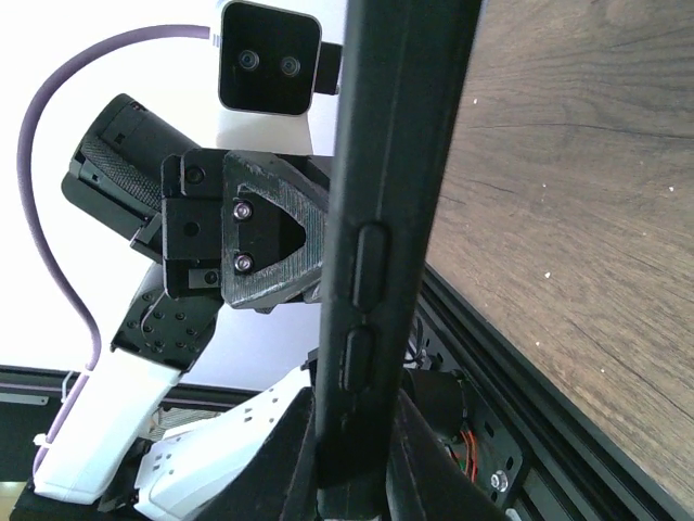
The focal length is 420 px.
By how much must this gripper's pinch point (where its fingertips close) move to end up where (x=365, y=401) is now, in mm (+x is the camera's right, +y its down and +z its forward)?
(2, -13, -31)

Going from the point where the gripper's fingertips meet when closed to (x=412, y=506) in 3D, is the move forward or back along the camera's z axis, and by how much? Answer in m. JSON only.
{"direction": "back", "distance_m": 0.040}

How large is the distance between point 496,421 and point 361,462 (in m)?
0.32

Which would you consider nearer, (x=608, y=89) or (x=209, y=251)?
(x=209, y=251)

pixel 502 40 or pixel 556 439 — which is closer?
pixel 556 439

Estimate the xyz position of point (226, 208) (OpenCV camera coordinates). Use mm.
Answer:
(-49, -21, 174)

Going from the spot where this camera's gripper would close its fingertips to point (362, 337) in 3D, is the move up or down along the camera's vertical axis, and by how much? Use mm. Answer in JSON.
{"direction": "up", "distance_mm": 24}

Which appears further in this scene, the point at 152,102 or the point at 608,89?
the point at 152,102

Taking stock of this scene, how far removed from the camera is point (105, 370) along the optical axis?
0.31m

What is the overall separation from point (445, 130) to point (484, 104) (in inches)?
19.09

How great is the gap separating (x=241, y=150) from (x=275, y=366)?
60.6 cm

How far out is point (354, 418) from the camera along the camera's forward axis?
66 mm

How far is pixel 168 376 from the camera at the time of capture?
31.1 centimetres

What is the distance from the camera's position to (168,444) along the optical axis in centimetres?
39.4

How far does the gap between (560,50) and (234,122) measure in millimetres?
325

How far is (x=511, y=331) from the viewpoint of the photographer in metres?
0.37

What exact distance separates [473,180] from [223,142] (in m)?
0.35

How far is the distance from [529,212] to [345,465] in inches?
13.80

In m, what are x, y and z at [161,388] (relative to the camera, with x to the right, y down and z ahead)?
(-0.139, 0.096, 0.317)

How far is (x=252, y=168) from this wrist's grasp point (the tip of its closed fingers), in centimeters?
10.0

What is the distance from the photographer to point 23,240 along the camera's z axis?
0.58 meters

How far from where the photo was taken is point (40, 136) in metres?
0.54

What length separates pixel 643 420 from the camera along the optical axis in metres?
0.24

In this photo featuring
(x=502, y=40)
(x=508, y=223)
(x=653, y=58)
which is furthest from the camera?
(x=502, y=40)

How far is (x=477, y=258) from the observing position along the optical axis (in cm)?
43.9

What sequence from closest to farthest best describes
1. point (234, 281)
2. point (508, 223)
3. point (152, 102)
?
1. point (234, 281)
2. point (508, 223)
3. point (152, 102)

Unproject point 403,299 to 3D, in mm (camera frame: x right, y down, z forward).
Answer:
(8, 5, 56)
